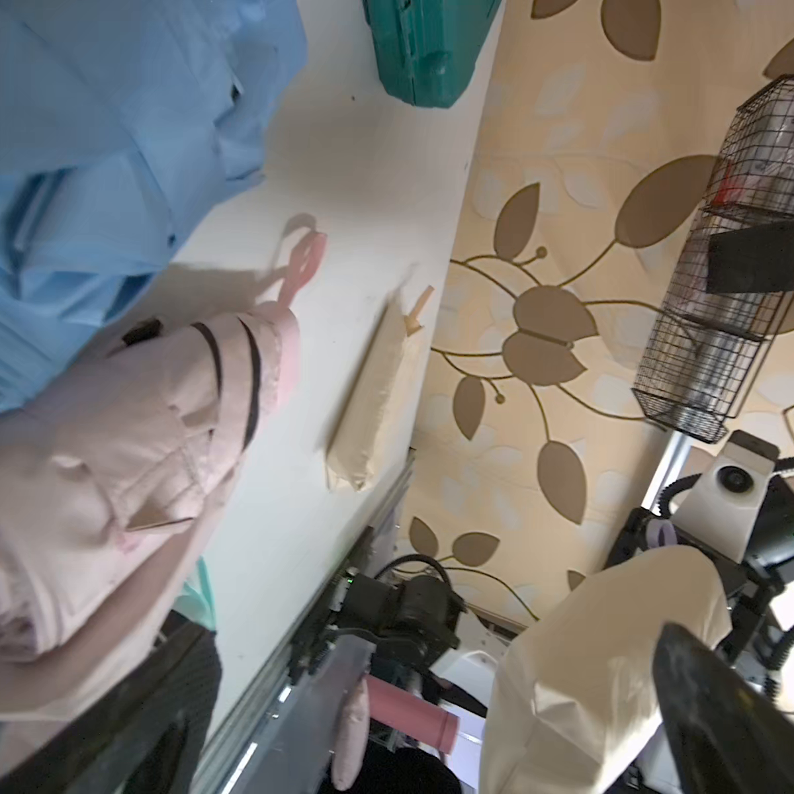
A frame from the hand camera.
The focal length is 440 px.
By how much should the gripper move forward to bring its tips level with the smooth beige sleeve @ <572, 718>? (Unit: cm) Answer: That'd be 2.7 centimeters.
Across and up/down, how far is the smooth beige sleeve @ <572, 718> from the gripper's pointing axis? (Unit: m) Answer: Move the gripper 0.047 meters to the right and 0.074 meters down.
